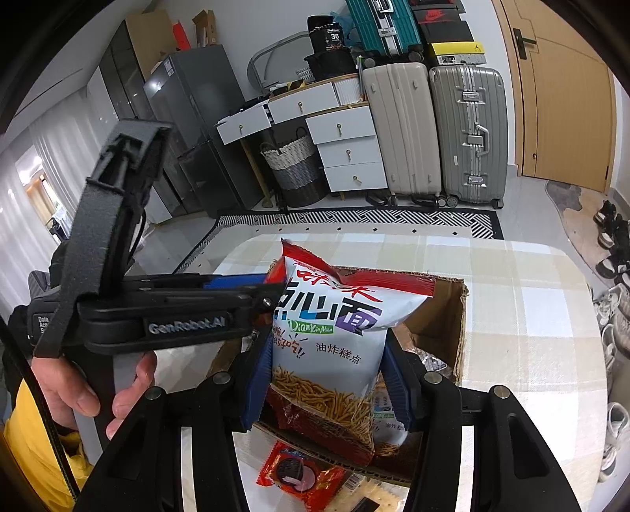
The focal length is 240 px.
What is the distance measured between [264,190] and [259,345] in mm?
2003

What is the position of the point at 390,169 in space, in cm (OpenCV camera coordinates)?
(39.5, -63.2, 133.3)

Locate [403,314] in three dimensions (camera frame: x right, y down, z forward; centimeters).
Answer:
(3.4, 1.8, 10.0)

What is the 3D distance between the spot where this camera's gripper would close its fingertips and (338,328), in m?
0.035

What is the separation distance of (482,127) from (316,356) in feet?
4.548

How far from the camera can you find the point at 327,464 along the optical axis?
184 millimetres

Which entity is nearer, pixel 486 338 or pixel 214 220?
pixel 486 338

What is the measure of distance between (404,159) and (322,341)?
1420 mm

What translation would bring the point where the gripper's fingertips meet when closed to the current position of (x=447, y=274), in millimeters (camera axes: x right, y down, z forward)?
(182, -35, 204)

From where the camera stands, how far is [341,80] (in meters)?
0.994

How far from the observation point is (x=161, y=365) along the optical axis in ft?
1.201

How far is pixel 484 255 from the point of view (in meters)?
0.334

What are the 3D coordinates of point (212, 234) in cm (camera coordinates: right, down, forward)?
(-99.1, -34.5, 195.2)

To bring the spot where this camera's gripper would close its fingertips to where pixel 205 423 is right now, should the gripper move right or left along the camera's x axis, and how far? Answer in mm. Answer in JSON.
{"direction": "left", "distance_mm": 34}

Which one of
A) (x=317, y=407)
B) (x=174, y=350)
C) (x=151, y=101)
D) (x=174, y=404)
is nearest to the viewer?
(x=174, y=404)

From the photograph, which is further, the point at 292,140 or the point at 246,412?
the point at 292,140

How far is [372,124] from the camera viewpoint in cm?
114.5

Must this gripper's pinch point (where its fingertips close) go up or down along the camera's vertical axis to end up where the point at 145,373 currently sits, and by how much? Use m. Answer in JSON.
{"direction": "down", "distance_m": 0.024}

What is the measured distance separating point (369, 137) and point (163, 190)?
251.4 cm

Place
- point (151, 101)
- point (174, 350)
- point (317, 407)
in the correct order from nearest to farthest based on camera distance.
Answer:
1. point (317, 407)
2. point (174, 350)
3. point (151, 101)

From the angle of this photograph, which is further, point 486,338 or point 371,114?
point 371,114

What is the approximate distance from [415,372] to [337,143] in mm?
1497

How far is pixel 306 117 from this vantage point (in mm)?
1239

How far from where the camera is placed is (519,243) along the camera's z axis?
327mm

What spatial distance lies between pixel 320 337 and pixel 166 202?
3262 mm

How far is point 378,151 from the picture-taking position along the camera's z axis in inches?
50.24

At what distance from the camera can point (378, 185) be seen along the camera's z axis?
57.14 inches
